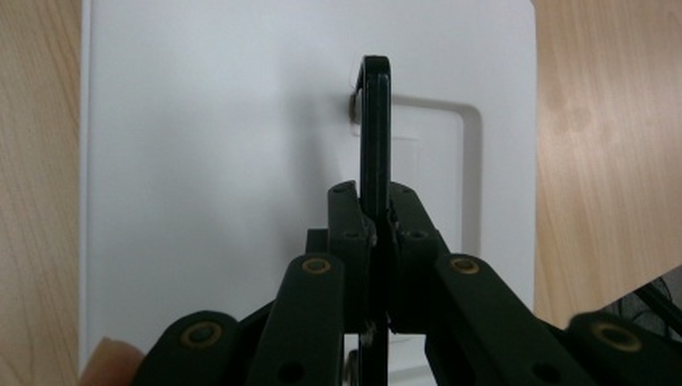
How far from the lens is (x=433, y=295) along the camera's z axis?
7.4 centimetres

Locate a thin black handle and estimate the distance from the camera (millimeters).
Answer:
[373,121], 91 millimeters

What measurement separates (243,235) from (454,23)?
169mm

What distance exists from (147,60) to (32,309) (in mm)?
119

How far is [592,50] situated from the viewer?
0.246 metres

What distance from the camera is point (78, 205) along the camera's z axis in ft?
0.499

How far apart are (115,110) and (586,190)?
0.956 feet

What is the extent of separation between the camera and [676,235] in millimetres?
278

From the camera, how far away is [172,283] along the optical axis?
0.536ft

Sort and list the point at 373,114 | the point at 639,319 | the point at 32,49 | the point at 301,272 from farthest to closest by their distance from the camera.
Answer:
1. the point at 639,319
2. the point at 32,49
3. the point at 373,114
4. the point at 301,272

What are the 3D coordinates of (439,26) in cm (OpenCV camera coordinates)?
(5.8, -9.6, 20.1)

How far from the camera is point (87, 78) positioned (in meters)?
0.148

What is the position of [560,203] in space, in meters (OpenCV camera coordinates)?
(0.152, 0.008, 0.240)

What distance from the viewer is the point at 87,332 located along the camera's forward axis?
0.152m

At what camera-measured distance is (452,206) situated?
0.212 metres

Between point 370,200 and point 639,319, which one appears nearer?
point 370,200

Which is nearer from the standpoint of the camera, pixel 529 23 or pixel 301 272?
pixel 301 272

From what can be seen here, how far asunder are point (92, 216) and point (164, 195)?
30 mm
